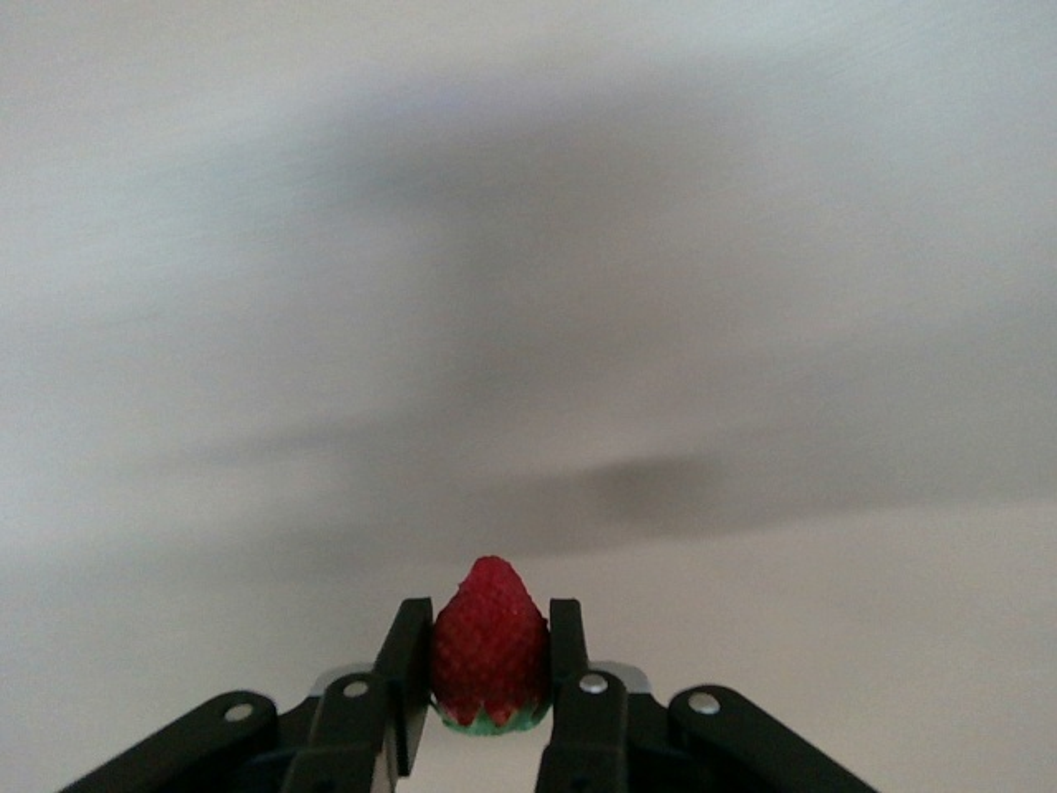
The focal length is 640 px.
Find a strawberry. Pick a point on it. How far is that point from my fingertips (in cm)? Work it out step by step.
Where the fingertips would meet: at (490, 631), depth ≈ 16.4 cm
Strawberry: at (489, 651), depth ≈ 13.5 cm
Ahead = object depth − fingertip depth = 13.5 − 16.4 = -2.9 cm
Right of the fingertips ≈ 0.2 cm
Down from the fingertips ≈ -0.6 cm
Distance = √(ahead² + right² + down²) = √((-2.9)² + 0.2² + (-0.6)²) = 3.0 cm
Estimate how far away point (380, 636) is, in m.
0.260
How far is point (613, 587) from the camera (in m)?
0.225
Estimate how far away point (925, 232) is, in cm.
15.7
